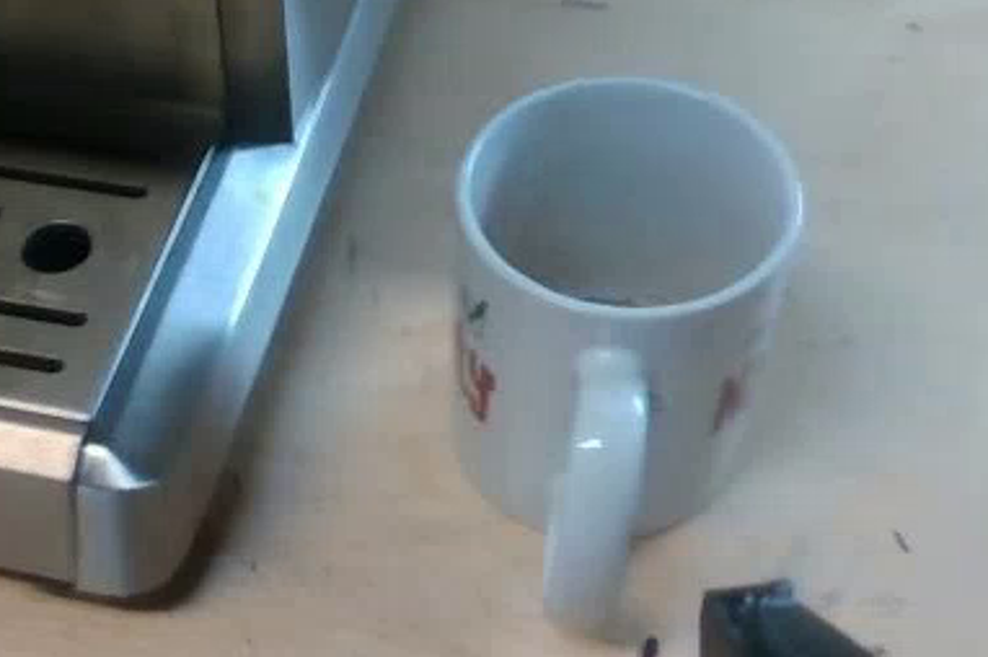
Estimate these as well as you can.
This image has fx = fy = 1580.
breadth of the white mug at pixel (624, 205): 7.6 centimetres
